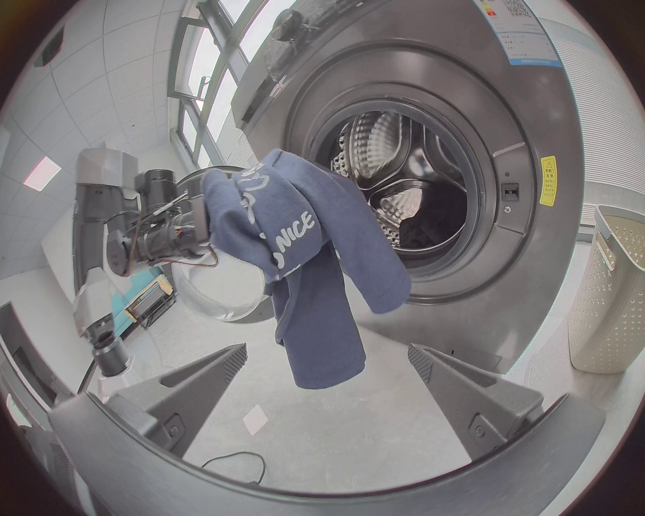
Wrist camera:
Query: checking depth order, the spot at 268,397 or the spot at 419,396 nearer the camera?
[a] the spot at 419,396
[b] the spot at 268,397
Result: a
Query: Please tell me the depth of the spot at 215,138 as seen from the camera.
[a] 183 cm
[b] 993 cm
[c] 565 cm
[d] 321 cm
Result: a
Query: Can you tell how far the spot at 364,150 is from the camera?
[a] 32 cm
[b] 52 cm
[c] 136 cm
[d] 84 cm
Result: b
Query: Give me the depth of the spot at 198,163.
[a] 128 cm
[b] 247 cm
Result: b
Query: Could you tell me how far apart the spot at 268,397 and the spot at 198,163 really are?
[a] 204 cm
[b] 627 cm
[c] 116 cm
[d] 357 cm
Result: d
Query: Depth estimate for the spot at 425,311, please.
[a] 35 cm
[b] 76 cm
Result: a
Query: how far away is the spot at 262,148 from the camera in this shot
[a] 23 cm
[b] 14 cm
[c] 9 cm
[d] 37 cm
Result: d
